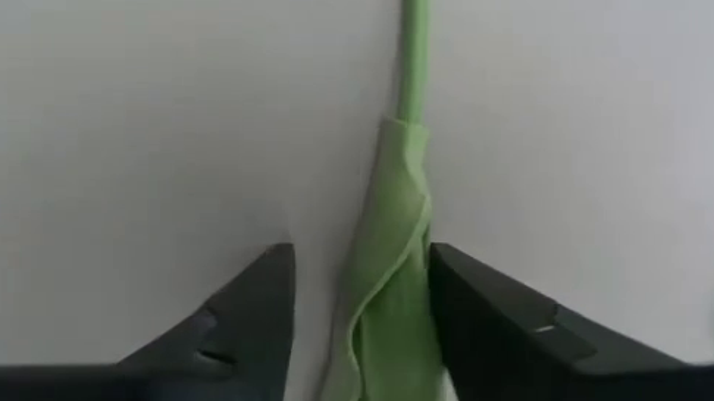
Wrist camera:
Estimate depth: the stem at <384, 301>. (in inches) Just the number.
4.7

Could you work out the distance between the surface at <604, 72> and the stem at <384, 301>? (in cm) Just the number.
7.9

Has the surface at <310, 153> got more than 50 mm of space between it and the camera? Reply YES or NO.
YES.

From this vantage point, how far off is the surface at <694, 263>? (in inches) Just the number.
5.9

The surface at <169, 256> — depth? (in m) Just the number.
0.114

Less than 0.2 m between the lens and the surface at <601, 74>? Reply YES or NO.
YES.

